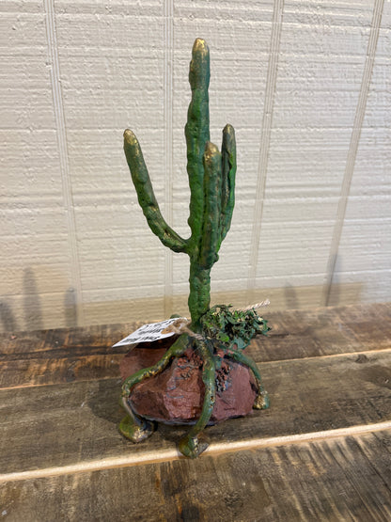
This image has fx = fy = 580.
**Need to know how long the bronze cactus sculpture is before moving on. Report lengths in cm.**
Approximately 27.3 centimetres.

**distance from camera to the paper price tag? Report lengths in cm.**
Approximately 42.3 centimetres.

